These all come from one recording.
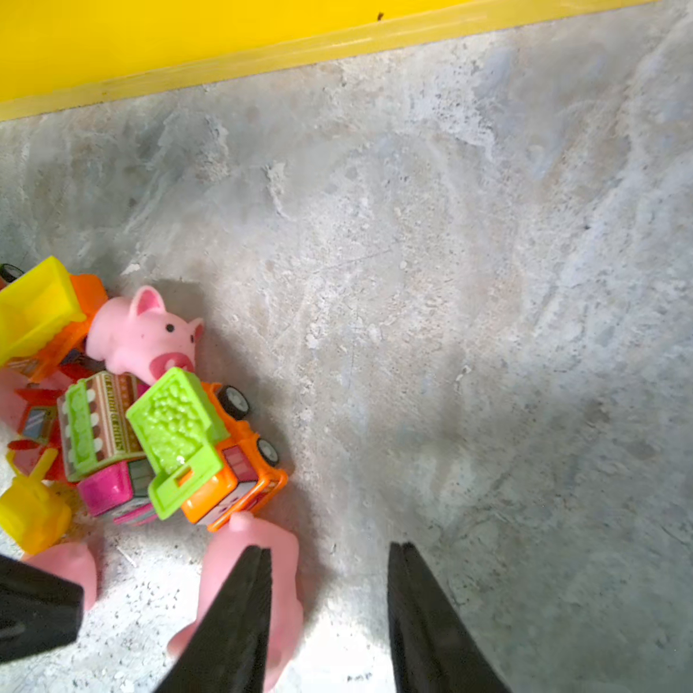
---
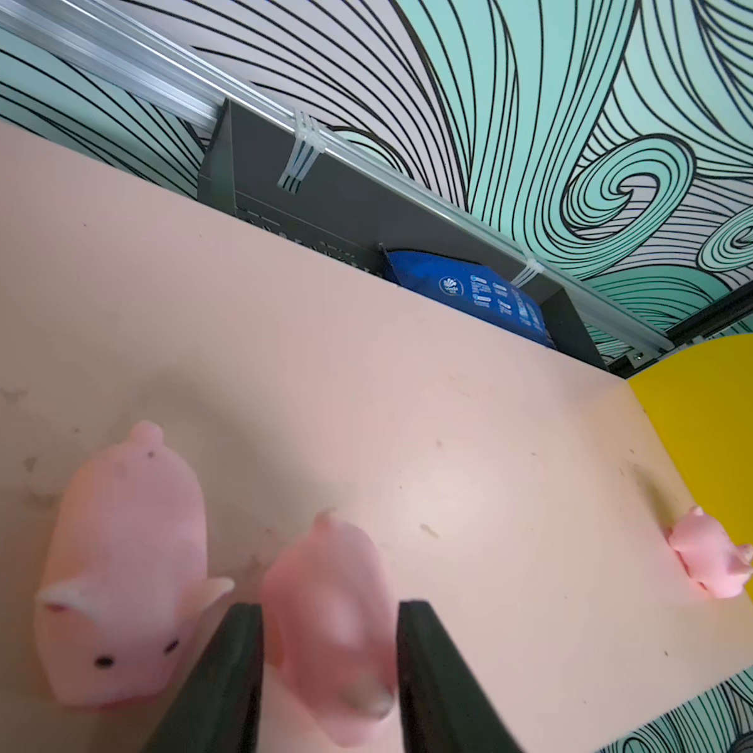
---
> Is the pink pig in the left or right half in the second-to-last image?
left
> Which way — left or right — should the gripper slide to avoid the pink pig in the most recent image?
right
